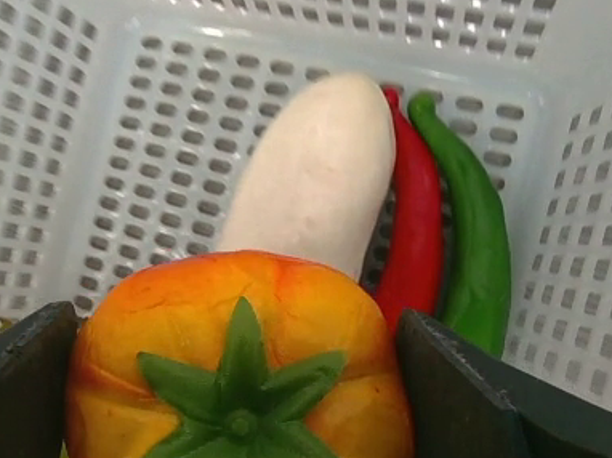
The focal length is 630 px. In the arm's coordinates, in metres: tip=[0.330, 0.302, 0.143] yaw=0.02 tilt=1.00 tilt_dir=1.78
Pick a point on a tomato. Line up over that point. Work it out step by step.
Tomato: pixel (241, 421)
Going straight down, the gripper lands at: (239, 326)
Gap right in the image: about 0.012 m
Gap up in the image: about -0.015 m
Image right, in the arm's axes = (cos(yaw), sin(yaw)) = (cos(0.02), sin(0.02)) = (1.000, 0.020)
Image up, in the arm's axes = (-sin(yaw), cos(yaw)) = (-0.020, 1.000)
Move = gap right * image right + gap up * image up = 0.012 * (1.000, 0.020) + (-0.015) * (-0.020, 1.000) = (0.012, -0.015) m
Target = tip + move = (0.330, 0.302) + (0.012, -0.015) = (0.342, 0.287) m
Length of the move = sqrt(0.012^2 + (-0.015)^2) = 0.019 m
Already lined up (within 0.02 m)? 0.019 < 0.02, so yes
